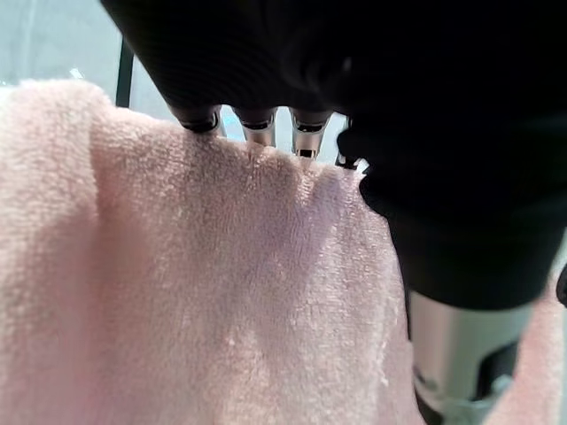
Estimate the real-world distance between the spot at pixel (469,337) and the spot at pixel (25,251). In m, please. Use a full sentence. The spot at pixel (469,337) and the spot at pixel (25,251) are 0.169 metres apart.
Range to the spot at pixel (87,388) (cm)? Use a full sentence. The spot at pixel (87,388) appears at a camera distance of 13.5 centimetres.
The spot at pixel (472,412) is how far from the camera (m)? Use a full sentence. The depth of the spot at pixel (472,412) is 0.069 metres.
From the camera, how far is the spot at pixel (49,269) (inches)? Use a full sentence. The spot at pixel (49,269) sits 5.0 inches from the camera.
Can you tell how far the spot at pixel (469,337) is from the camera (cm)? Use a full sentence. From the viewpoint of this photo, the spot at pixel (469,337) is 6.3 centimetres away.
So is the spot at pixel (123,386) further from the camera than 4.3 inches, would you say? Yes
